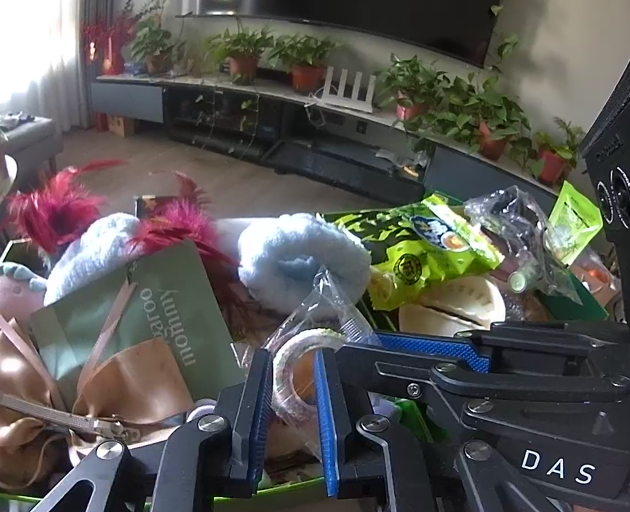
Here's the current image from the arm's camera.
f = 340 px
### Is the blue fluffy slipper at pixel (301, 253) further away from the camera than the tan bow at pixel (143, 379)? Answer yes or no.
yes

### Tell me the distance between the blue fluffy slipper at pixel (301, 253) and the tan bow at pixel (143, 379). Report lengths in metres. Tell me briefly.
0.106 metres

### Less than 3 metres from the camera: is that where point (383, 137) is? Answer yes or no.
yes

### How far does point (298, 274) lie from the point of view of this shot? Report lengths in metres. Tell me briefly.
0.192 metres or so.

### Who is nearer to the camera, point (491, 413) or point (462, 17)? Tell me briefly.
The closer one is point (491, 413).

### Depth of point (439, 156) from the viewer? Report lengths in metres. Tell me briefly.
It's roughly 1.260 metres from the lens.

